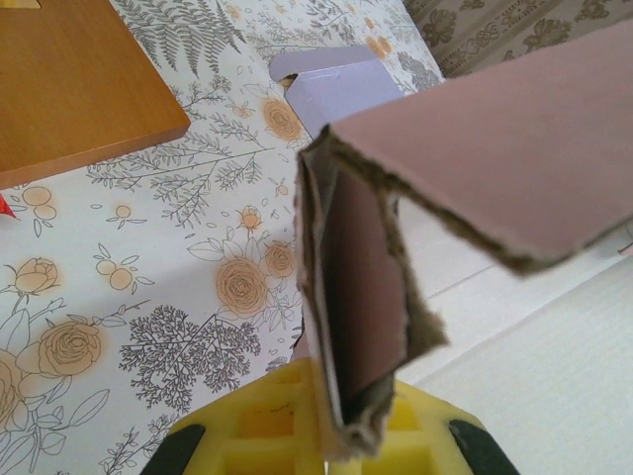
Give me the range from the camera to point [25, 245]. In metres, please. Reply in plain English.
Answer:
The depth of point [25, 245] is 0.193 m.
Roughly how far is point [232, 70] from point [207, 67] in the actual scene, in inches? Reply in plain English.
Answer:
A straight line from point [232, 70] to point [207, 67] would be 1.1 in long.
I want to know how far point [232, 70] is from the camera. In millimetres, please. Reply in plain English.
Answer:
Point [232, 70] is at a depth of 343 mm.
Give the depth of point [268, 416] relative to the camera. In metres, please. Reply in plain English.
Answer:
The range from the camera to point [268, 416] is 0.072 m.
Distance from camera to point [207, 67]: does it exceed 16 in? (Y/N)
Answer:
N
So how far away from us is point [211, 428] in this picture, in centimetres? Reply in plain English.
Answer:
Point [211, 428] is at a depth of 6.3 cm.
